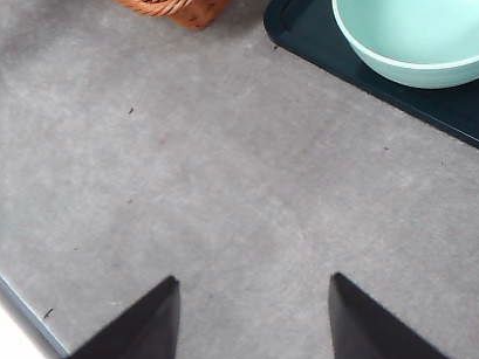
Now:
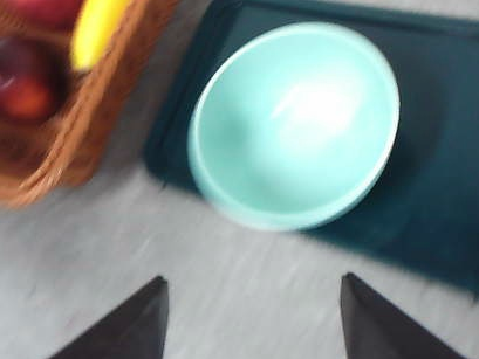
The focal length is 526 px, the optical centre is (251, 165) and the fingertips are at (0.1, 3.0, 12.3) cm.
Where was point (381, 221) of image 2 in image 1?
out of view
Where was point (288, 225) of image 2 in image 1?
[405, 75]
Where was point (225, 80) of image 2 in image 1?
out of view
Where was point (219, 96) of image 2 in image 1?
out of view
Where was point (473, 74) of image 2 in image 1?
out of view
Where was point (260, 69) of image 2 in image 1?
out of view
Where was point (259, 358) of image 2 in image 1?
[337, 205]
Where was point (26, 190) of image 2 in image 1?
[158, 2]
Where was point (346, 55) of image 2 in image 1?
out of view
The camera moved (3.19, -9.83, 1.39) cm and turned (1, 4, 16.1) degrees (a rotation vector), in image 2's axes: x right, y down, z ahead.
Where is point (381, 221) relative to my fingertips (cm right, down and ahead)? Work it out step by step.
Match in image 1: out of view, so can't triangulate
Depth by eye ≈ 31.8 cm
Right of the camera = (x - centre x) * depth / focal length = (381 - 251) * 31.8 / 526 = 7.9 cm
Down from the camera = (y - centre y) * depth / focal length = (221 - 165) * 31.8 / 526 = 3.4 cm
From the fingertips = (right, down, depth) - fingertips = (7.9, 3.4, 31.8) - (0.1, 3.0, 12.3) = (7.8, 0.4, 19.5) cm
Would the fingertips close on that exact spot? no
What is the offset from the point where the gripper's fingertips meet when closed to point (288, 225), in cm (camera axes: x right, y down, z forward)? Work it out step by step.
Match in image 1: (405, 75)
Lens distortion: small
Corrected for the turn = (405, 75) rotated by (-1, -4, -16.1) degrees = (337, 52)
Parallax in y = 52 - 225 = -173 px
Pixels from centre = 52 - 165 = -113 px
Depth = (focal length * move down - pixels from centre * move ahead) / parallax = (526 * (-9.83) - (-113) * 1.39) / (-173) = (-5170.58 - (-157.07)) / (-173) = -5013.51 / (-173) = 29.0 cm
Right of the camera = (x - centre x) * depth / focal length = (288 - 251) * 29.0 / 526 = 2.0 cm
Down from the camera = (y - centre y) * depth / focal length = (225 - 165) * 29.0 / 526 = 3.3 cm
From the fingertips = (right, down, depth) - fingertips = (2.0, 3.3, 29.0) - (0.1, 3.0, 12.3) = (1.9, 0.3, 16.7) cm
Would the fingertips close on that exact spot? no
